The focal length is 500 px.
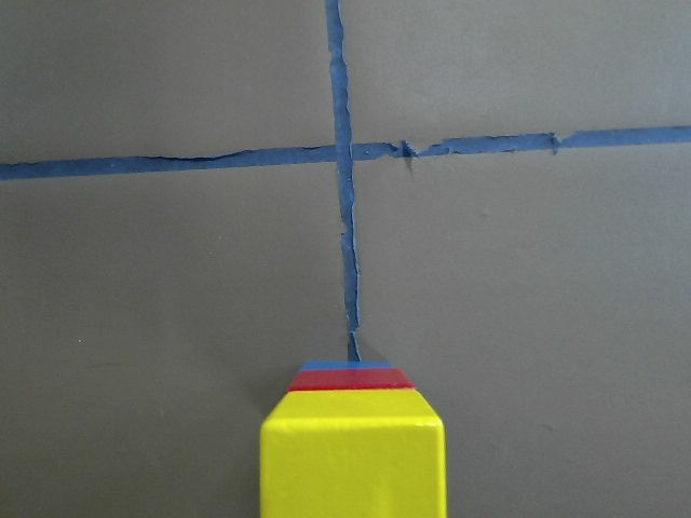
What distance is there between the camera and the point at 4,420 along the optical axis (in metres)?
0.280

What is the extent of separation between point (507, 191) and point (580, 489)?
0.174 meters

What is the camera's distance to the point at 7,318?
0.933ft

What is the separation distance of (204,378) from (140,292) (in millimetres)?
61

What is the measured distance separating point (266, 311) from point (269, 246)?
37 millimetres

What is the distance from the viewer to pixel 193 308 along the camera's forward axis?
287 millimetres

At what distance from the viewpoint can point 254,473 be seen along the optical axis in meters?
0.280

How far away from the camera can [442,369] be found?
0.940 feet

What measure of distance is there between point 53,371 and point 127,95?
16.5 centimetres

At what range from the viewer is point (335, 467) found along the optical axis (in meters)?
0.144

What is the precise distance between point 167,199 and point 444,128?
0.168m

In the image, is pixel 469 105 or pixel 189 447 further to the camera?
pixel 469 105

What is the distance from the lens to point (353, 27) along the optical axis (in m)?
0.304

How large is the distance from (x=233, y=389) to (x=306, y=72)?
0.623 feet

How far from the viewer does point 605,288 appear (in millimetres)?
293

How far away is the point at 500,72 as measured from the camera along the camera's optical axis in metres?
0.303

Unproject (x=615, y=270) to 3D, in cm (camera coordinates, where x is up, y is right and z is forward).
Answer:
(-0.5, 15.8, 29.4)

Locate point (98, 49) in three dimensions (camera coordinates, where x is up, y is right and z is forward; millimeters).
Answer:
(127, -148, 299)

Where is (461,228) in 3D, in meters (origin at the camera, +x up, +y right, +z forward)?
(0.020, 0.068, 0.294)
